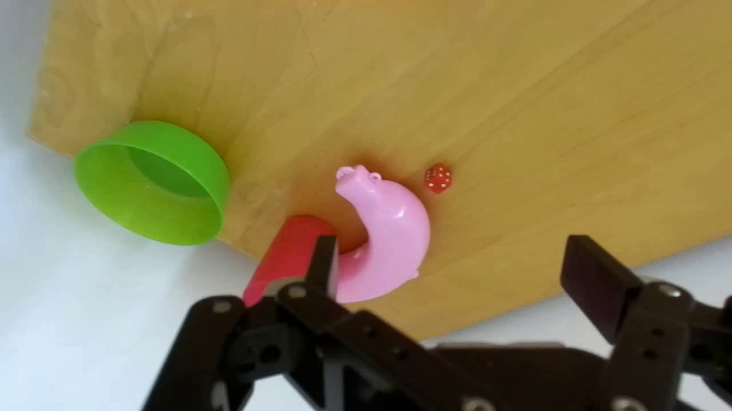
Operator: Which lies at the greater depth: the spot at (546, 80) or the spot at (291, 209)?
Robot: spot at (291, 209)
Operator: The green bowl at (199, 165) is further than the spot at (669, 36) by how much, in meters?
Robot: 0.092
Operator: How far does the spot at (353, 300) lie from the point of view of this shot, in meters?
Robot: 0.427
Operator: Tell me the distance between the camera and the spot at (470, 282). Measure in meters.
Robot: 0.448
Operator: How far from the camera would you say the spot at (448, 347) is, in meters?
Robot: 0.096
Operator: Distance of the spot at (291, 209) relative to the green bowl at (199, 165), in meters?
Robot: 0.103
Operator: What's the depth of the spot at (373, 363) in this frame, in meters?
Robot: 0.082
